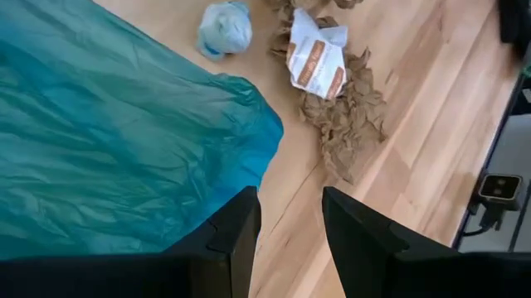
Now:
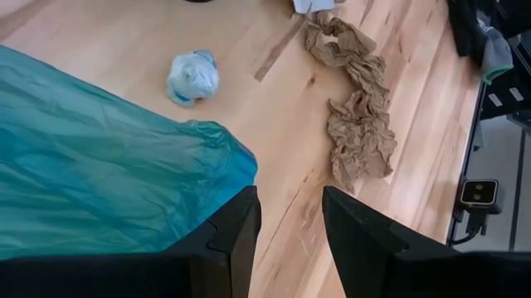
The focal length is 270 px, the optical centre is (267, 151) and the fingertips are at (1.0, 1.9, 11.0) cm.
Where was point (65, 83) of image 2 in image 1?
[97, 15]
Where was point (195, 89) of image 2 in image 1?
[227, 42]
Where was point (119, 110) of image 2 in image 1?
[151, 52]
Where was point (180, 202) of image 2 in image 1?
[203, 157]
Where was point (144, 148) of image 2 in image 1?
[174, 96]
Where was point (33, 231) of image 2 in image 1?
[56, 168]
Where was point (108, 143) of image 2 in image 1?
[137, 86]
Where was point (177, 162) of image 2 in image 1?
[205, 115]
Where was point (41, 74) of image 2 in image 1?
[74, 2]
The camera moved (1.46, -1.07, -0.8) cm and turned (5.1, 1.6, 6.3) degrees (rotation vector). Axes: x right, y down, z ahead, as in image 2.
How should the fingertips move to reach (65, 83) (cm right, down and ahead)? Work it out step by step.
Match in image 1: (97, 15)
Lens distortion: small
Corrected for the turn = (97, 15) rotated by (-5.1, -1.6, -6.3) degrees = (80, 61)
Disparity in y = 61 - 83 = -22 px
Pixels from centre = 61 - 151 = -90 px
Depth = (focal length × move down - pixels from centre × move ahead) / disparity = (270 × (-1.07) - (-90) × (-0.8)) / (-22) = (-288.9 - 72) / (-22) = -360.9 / (-22) = 16.4 cm
Right of the camera ≈ -12.5 cm
Down from the camera ≈ -4.2 cm
Offset = (right, down, depth) - fingertips = (-12.5, -4.2, 16.4) - (1.0, 1.9, 11.0) = (-13.5, -6.1, 5.4) cm
If I closed now, would that point be between the fingertips? no
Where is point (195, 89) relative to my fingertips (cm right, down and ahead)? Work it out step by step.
Match in image 1: (227, 42)
Lens distortion: small
Corrected for the turn = (227, 42) rotated by (-5.1, -1.6, -6.3) degrees = (210, 74)
Disparity in x = 210 - 195 = 15 px
Pixels from centre = 210 - 267 = -57 px
Depth = (focal length × move right - pixels from centre × move ahead) / disparity = (270 × 1.46 - (-57) × (-0.8)) / 15 = (394.2 - 45.6) / 15 = 348.6 / 15 = 23.2 cm
Right of the camera = (x - centre x) × depth / focal length = (195 - 267) × 23.2 / 270 = -6.2 cm
Down from the camera = (y - centre y) × depth / focal length = (89 - 151) × 23.2 / 270 = -5.3 cm
Offset = (right, down, depth) - fingertips = (-6.2, -5.3, 23.2) - (1.0, 1.9, 11.0) = (-7.2, -7.2, 12.2) cm
If I closed now, would that point be between the fingertips? no
